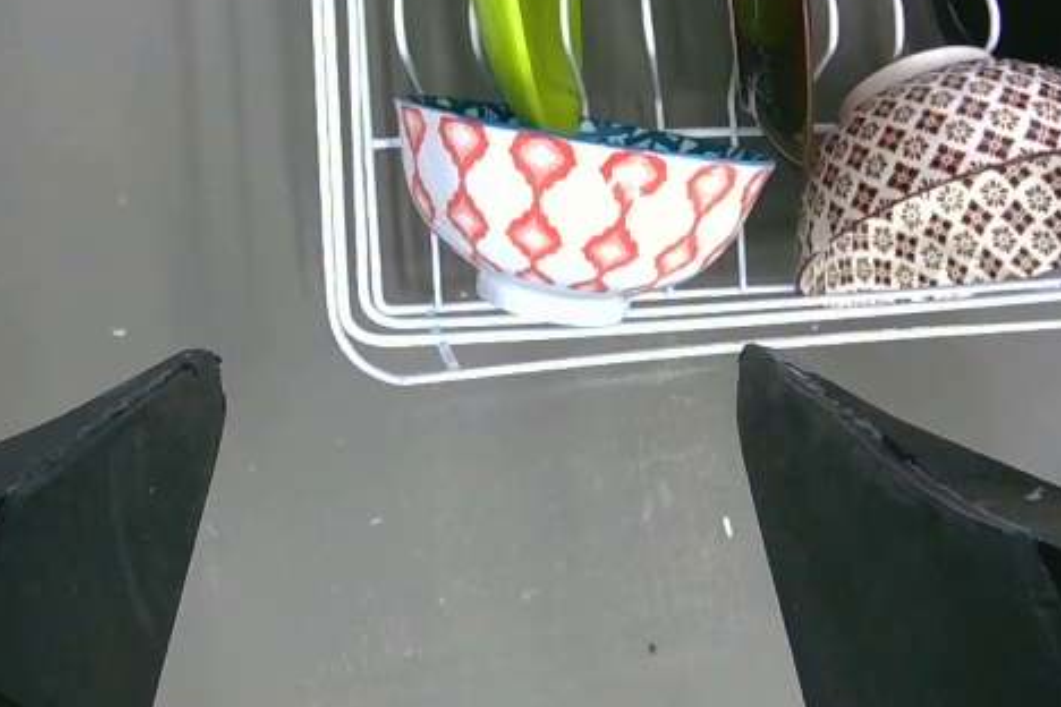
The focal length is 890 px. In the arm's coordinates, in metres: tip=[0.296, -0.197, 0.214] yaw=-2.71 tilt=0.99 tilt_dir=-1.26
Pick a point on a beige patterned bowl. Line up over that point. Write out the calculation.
Beige patterned bowl: pixel (980, 168)
Going straight down, the gripper lands at: (393, 360)
Error right in the image ≈ 0.162 m
Error up in the image ≈ 0.055 m
Image right, in the arm's axes = (cos(yaw), sin(yaw)) = (cos(-2.71), sin(-2.71)) = (-0.908, -0.418)
Image up, in the arm's axes = (-sin(yaw), cos(yaw)) = (0.418, -0.908)
Move = error right · image right + error up · image up = 0.162 · (-0.908, -0.418) + 0.055 · (0.418, -0.908) = (-0.124, -0.118) m
New position = tip + move = (0.296, -0.197) + (-0.124, -0.118) = (0.172, -0.315) m
Distance to move = √((-0.124)² + (-0.118)²) = 0.171 m
Already lined up (within 0.02 m)? 0.171 ≥ 0.02, so no
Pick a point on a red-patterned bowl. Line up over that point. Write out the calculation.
Red-patterned bowl: pixel (581, 220)
Going straight down, the gripper lands at: (393, 360)
Error right in the image ≈ 0.041 m
Error up in the image ≈ 0.037 m
Image right, in the arm's axes = (cos(yaw), sin(yaw)) = (cos(-2.71), sin(-2.71)) = (-0.908, -0.418)
Image up, in the arm's axes = (-sin(yaw), cos(yaw)) = (0.418, -0.908)
Move = error right · image right + error up · image up = 0.041 · (-0.908, -0.418) + 0.037 · (0.418, -0.908) = (-0.022, -0.051) m
New position = tip + move = (0.296, -0.197) + (-0.022, -0.051) = (0.274, -0.248) m
Distance to move = √((-0.022)² + (-0.051)²) = 0.056 m
Already lined up (within 0.02 m)? 0.056 ≥ 0.02, so no
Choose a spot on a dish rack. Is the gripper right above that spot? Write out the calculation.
Dish rack: pixel (395, 32)
Going straight down, the gripper lands at: (393, 360)
Error right in the image ≈ 0.000 m
Error up in the image ≈ 0.129 m
Image right, in the arm's axes = (cos(yaw), sin(yaw)) = (cos(-2.71), sin(-2.71)) = (-0.908, -0.418)
Image up, in the arm's axes = (-sin(yaw), cos(yaw)) = (0.418, -0.908)
Move = error right · image right + error up · image up = 0.000 · (-0.908, -0.418) + 0.129 · (0.418, -0.908) = (0.054, -0.117) m
New position = tip + move = (0.296, -0.197) + (0.054, -0.117) = (0.350, -0.314) m
Distance to move = √(0.054² + (-0.117)²) = 0.129 m
Lined up (within 0.02 m)? 0.129 ≥ 0.02, so no
